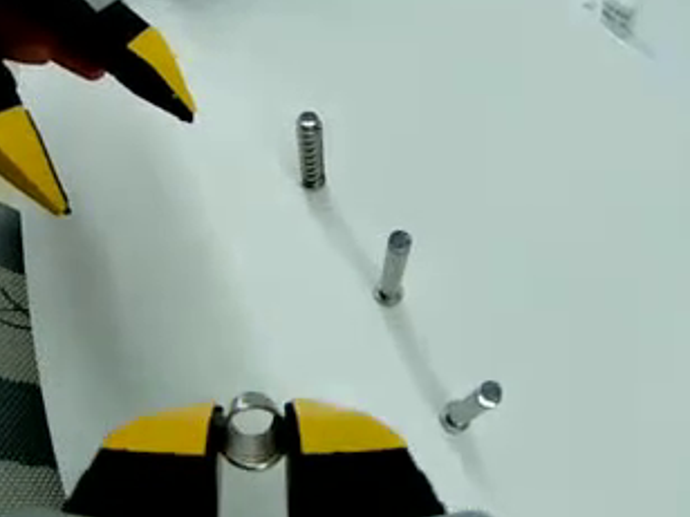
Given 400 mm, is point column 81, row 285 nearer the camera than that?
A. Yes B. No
A
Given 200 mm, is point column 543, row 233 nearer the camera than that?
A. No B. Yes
A
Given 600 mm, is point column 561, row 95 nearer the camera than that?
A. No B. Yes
B
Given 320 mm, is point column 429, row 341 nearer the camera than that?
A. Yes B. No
A
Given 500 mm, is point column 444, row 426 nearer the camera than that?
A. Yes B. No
A
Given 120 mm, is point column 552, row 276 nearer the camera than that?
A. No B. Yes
A
